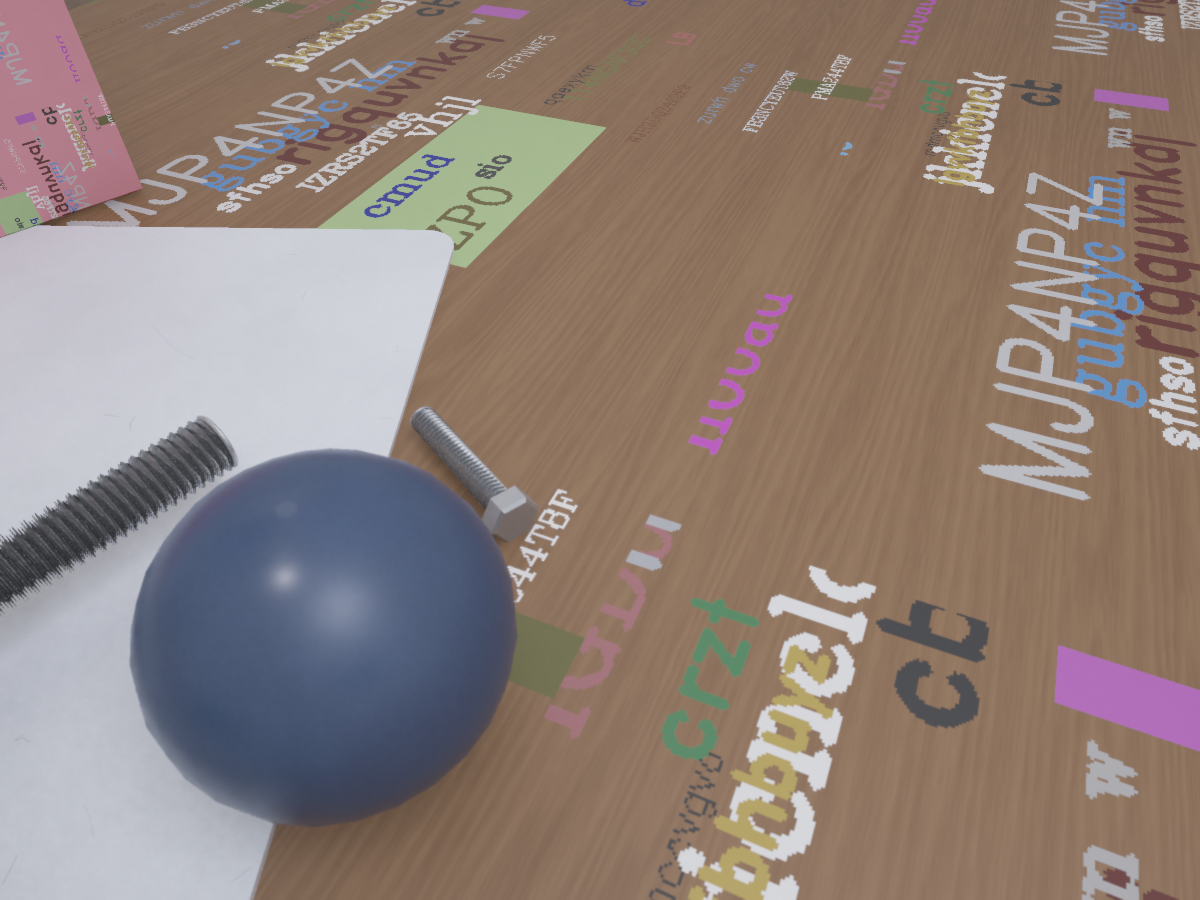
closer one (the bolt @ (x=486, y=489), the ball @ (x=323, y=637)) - the ball
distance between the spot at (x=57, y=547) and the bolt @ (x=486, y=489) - 9.6 cm
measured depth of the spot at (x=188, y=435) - 20.6 cm
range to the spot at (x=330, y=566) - 12.8 cm
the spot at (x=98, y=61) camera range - 45.8 cm
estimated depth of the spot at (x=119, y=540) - 21.6 cm
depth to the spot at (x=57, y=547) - 18.5 cm
